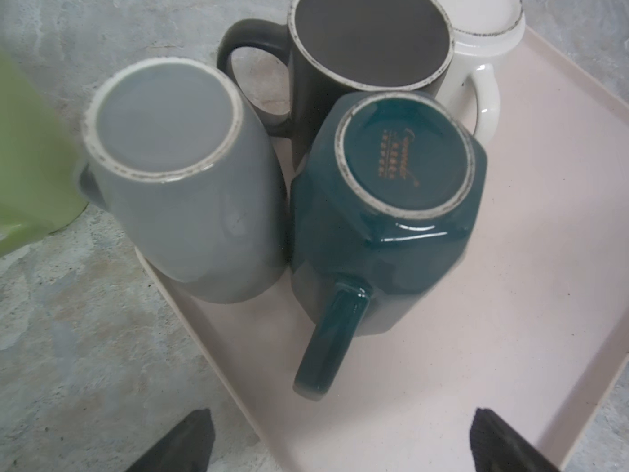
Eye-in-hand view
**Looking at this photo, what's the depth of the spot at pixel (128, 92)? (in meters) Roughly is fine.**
0.12 m

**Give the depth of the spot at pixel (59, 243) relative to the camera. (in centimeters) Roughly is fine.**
21 cm

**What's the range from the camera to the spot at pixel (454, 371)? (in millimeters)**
175 mm

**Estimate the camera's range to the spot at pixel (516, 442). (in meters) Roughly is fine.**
0.07 m

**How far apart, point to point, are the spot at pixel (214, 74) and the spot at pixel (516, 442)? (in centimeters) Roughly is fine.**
15 cm

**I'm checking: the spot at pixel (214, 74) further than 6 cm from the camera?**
yes

